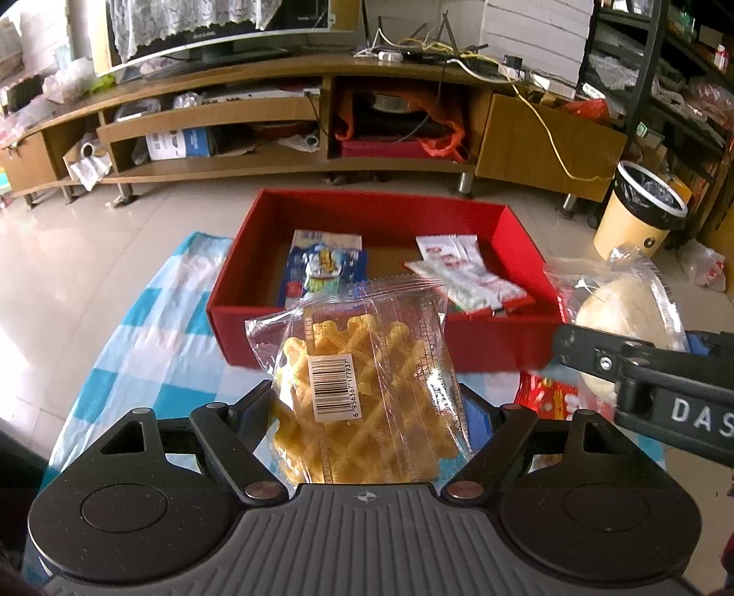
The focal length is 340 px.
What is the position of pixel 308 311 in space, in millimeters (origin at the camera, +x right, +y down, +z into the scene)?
(-26, 1, 152)

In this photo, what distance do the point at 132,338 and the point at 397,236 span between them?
30.6cm

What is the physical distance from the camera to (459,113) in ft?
2.740

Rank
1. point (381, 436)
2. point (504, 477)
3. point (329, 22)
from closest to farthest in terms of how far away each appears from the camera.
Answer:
point (504, 477)
point (381, 436)
point (329, 22)

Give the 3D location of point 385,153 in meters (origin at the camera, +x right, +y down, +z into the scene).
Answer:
(0.049, -0.406, 0.827)

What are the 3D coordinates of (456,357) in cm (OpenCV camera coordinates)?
(7.1, 3.8, 26.3)

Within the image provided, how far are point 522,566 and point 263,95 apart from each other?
0.886 m

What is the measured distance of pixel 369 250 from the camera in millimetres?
386

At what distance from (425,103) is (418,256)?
24.29 inches

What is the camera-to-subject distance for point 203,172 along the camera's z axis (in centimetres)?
81.6

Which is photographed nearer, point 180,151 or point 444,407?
point 444,407

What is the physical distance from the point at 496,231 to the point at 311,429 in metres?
0.346

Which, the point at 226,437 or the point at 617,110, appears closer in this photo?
the point at 226,437

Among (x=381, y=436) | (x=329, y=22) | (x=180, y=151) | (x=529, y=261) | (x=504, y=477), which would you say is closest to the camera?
(x=504, y=477)

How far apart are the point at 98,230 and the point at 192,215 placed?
362 millimetres

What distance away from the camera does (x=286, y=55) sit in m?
0.767

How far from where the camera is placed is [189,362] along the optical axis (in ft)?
0.886

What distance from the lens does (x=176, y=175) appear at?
816mm

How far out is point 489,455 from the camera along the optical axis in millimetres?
72

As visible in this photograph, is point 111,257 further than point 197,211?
No

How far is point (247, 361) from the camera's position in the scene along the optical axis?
10.31 inches

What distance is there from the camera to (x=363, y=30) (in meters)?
0.824

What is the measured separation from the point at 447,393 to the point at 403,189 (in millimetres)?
943
